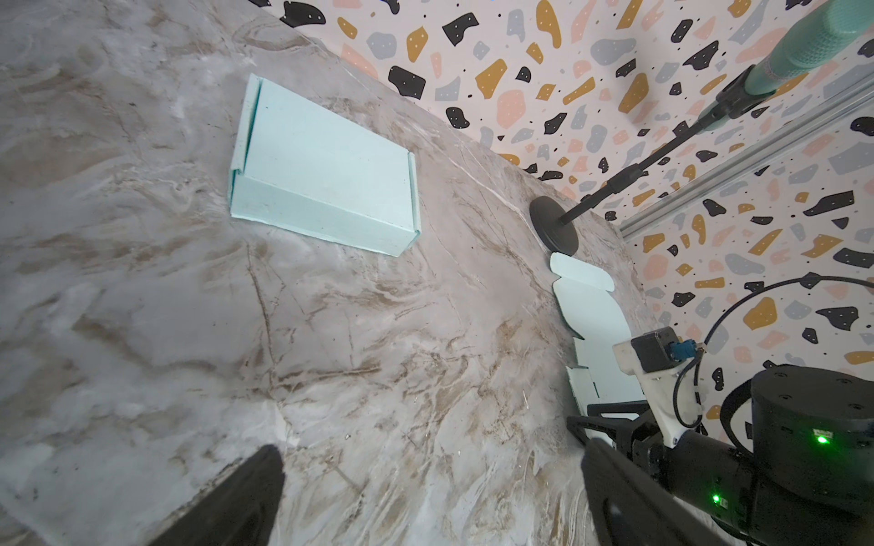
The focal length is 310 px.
**Question:** What's the straight-line gap from fingertip to the finished mint box @ (320,179)?
[A] 465 mm
[B] 222 mm
**Answer:** [B]

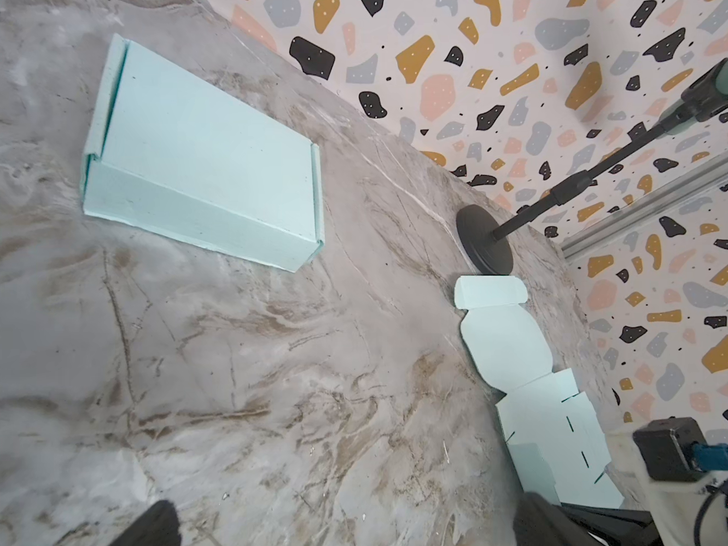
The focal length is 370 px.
**Question:** What's the straight-line gap from fingertip to the finished mint box @ (201,172)?
[A] 113 mm
[B] 218 mm
[C] 419 mm
**Answer:** [B]

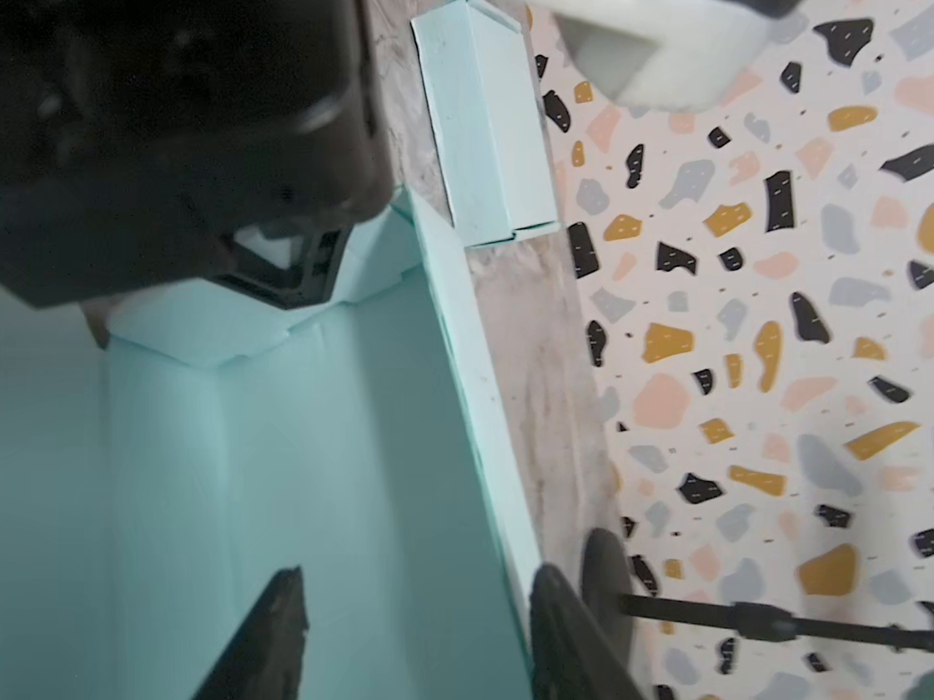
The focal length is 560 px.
**Question:** What's the straight-line gap from fingertip to the finished light blue box @ (478,81)?
[A] 317 mm
[B] 692 mm
[C] 215 mm
[D] 468 mm
**Answer:** [A]

